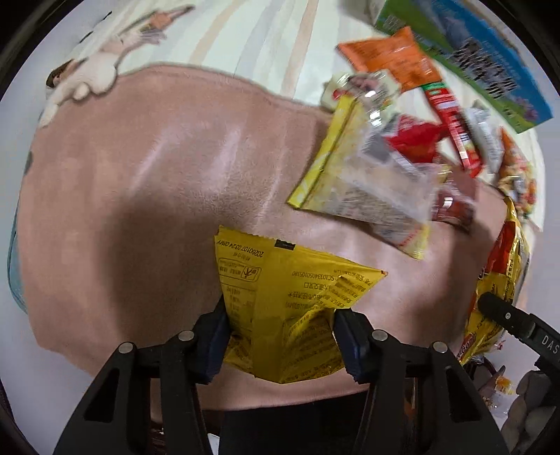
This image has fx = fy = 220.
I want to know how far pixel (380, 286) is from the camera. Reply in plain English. Relative to the camera, pixel (380, 286) sits at a depth of 0.176 m.
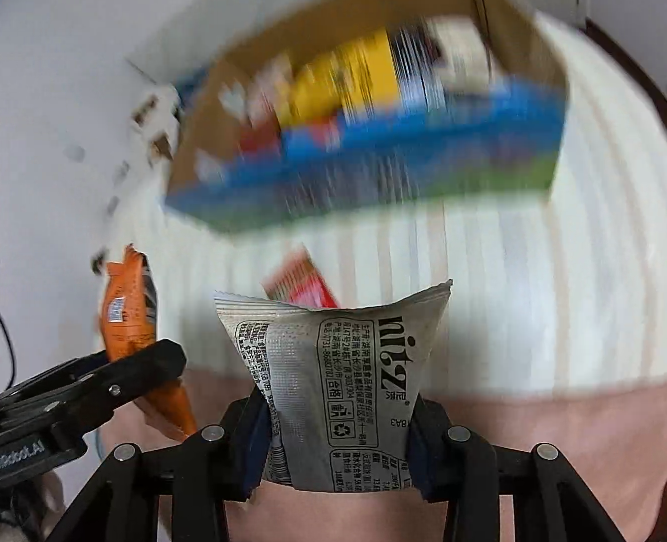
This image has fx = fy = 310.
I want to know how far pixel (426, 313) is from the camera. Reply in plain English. Relative to the camera, pixel (426, 313) sits at a depth of 0.090 m.
